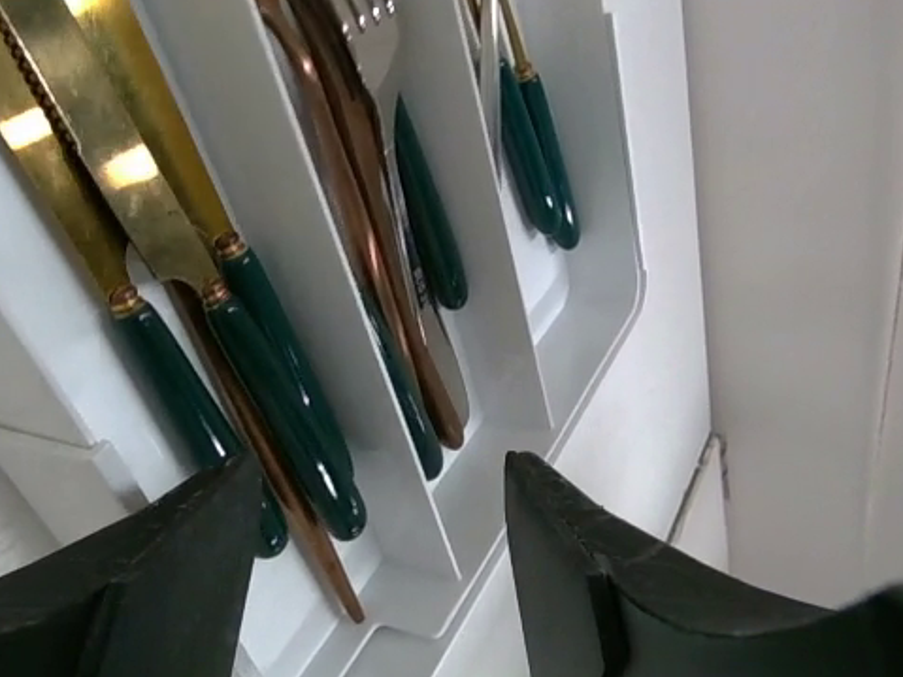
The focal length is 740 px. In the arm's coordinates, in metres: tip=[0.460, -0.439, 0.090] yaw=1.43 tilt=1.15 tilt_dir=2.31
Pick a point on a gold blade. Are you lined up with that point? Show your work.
Gold blade: pixel (10, 91)
Where the gripper would land, going straight down: (201, 439)
Offset right in the picture ~ -0.042 m
Offset up in the picture ~ 0.074 m
Picture right, in the arm's axes = (cos(yaw), sin(yaw)) = (cos(1.43), sin(1.43)) = (0.140, 0.990)
Picture up, in the arm's axes = (-sin(yaw), cos(yaw)) = (-0.990, 0.140)
Move = offset right * picture right + offset up * picture up = -0.042 * (0.140, 0.990) + 0.074 * (-0.990, 0.140) = (-0.079, -0.031) m
Target = tip + move = (0.460, -0.439) + (-0.079, -0.031) = (0.381, -0.470) m
Distance to move = sqrt((-0.079)**2 + (-0.031)**2) = 0.085 m
Lined up (within 0.02 m)? 0.085 >= 0.02, so no
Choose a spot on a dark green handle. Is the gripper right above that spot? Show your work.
Dark green handle: pixel (442, 261)
Where the gripper would land, going straight down: (201, 439)
Offset right in the picture ~ 0.101 m
Offset up in the picture ~ 0.047 m
Picture right, in the arm's axes = (cos(yaw), sin(yaw)) = (cos(1.43), sin(1.43)) = (0.140, 0.990)
Picture up, in the arm's axes = (-sin(yaw), cos(yaw)) = (-0.990, 0.140)
Move = offset right * picture right + offset up * picture up = 0.101 * (0.140, 0.990) + 0.047 * (-0.990, 0.140) = (-0.032, 0.107) m
Target = tip + move = (0.460, -0.439) + (-0.032, 0.107) = (0.428, -0.332) m
Distance to move = sqrt((-0.032)**2 + 0.107**2) = 0.112 m
Lined up (within 0.02 m)? 0.112 >= 0.02, so no
